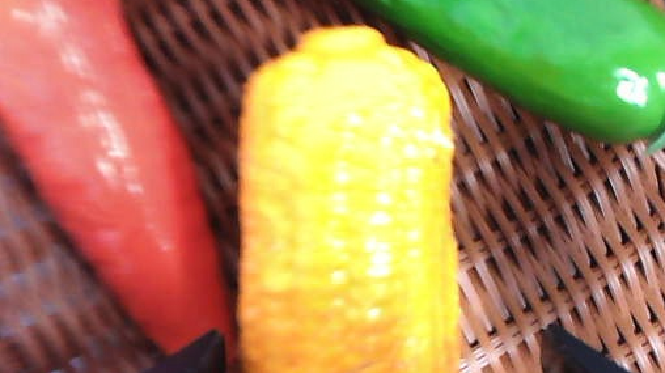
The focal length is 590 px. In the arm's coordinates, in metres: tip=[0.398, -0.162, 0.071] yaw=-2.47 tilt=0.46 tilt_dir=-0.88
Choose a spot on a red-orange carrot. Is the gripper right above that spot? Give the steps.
Red-orange carrot: pixel (75, 135)
Going straight down, the gripper lands at: (390, 343)
Gap right in the picture ~ -0.066 m
Gap up in the picture ~ 0.045 m
Picture right, in the arm's axes = (cos(yaw), sin(yaw)) = (cos(-2.47), sin(-2.47)) = (-0.783, -0.622)
Picture up, in the arm's axes = (-sin(yaw), cos(yaw)) = (0.622, -0.783)
Move = gap right * picture right + gap up * picture up = -0.066 * (-0.783, -0.622) + 0.045 * (0.622, -0.783) = (0.080, 0.006) m
Target = tip + move = (0.398, -0.162) + (0.080, 0.006) = (0.478, -0.156) m
Length of the move = sqrt(0.080**2 + 0.006**2) = 0.080 m
Lined up (within 0.02 m)? 0.080 >= 0.02, so no
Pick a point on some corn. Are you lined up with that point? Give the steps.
Corn: pixel (348, 279)
Going straight down, the gripper lands at: (390, 343)
Gap right in the picture ~ -0.007 m
Gap up in the picture ~ 0.015 m
Picture right, in the arm's axes = (cos(yaw), sin(yaw)) = (cos(-2.47), sin(-2.47)) = (-0.783, -0.622)
Picture up, in the arm's axes = (-sin(yaw), cos(yaw)) = (0.622, -0.783)
Move = gap right * picture right + gap up * picture up = -0.007 * (-0.783, -0.622) + 0.015 * (0.622, -0.783) = (0.015, -0.007) m
Target = tip + move = (0.398, -0.162) + (0.015, -0.007) = (0.413, -0.169) m
Length of the move = sqrt(0.015**2 + (-0.007)**2) = 0.017 m
Lined up (within 0.02 m)? 0.017 < 0.02, so yes
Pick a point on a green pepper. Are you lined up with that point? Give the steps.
Green pepper: pixel (505, 4)
Going straight down, the gripper lands at: (390, 343)
Gap right in the picture ~ 0.027 m
Gap up in the picture ~ 0.076 m
Picture right, in the arm's axes = (cos(yaw), sin(yaw)) = (cos(-2.47), sin(-2.47)) = (-0.783, -0.622)
Picture up, in the arm's axes = (-sin(yaw), cos(yaw)) = (0.622, -0.783)
Move = gap right * picture right + gap up * picture up = 0.027 * (-0.783, -0.622) + 0.076 * (0.622, -0.783) = (0.026, -0.076) m
Target = tip + move = (0.398, -0.162) + (0.026, -0.076) = (0.424, -0.238) m
Length of the move = sqrt(0.026**2 + (-0.076)**2) = 0.080 m
Lined up (within 0.02 m)? 0.080 >= 0.02, so no
